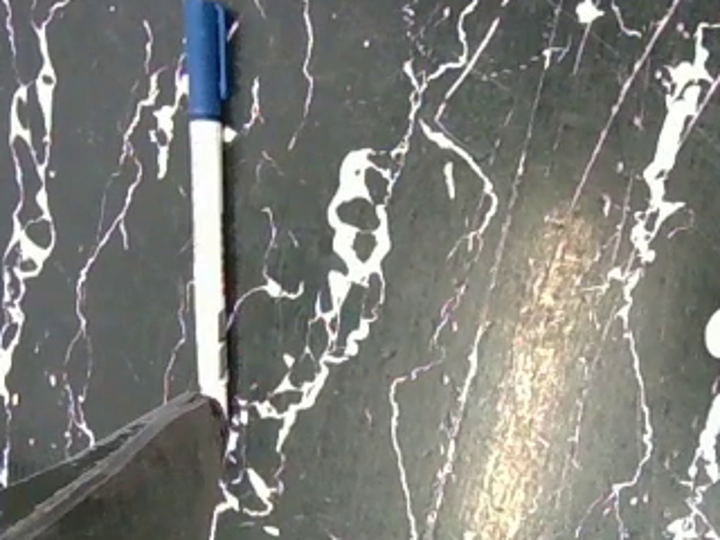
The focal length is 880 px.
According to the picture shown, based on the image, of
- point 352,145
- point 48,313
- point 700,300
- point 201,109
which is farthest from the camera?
point 48,313

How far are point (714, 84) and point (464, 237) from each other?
3.42 inches

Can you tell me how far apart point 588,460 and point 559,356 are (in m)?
0.032

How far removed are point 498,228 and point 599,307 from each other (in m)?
0.040

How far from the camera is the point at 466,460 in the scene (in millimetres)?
275

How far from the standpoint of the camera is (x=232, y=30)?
0.323 metres

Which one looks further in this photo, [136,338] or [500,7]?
[136,338]

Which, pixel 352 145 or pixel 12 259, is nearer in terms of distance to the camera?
pixel 352 145

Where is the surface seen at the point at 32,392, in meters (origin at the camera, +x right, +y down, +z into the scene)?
(-0.134, 0.051, 0.386)

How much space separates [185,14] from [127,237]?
0.088 meters

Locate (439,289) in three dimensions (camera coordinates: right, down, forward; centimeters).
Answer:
(2.6, 0.6, 27.9)

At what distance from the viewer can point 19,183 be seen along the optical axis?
387 millimetres

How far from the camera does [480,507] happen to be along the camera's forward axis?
0.896ft

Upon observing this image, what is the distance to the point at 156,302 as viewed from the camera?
34.6 centimetres

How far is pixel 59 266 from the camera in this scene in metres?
0.374

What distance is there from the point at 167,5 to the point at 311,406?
157 millimetres

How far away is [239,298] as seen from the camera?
1.062ft

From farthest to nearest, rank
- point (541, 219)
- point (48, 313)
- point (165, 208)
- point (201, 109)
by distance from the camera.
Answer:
point (48, 313)
point (165, 208)
point (201, 109)
point (541, 219)

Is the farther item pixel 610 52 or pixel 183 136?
pixel 183 136

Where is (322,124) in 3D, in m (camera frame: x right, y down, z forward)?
(-0.011, -0.049, 0.303)

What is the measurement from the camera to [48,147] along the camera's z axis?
37.7cm

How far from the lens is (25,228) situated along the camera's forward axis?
1.262ft

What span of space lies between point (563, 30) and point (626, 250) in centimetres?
6.8
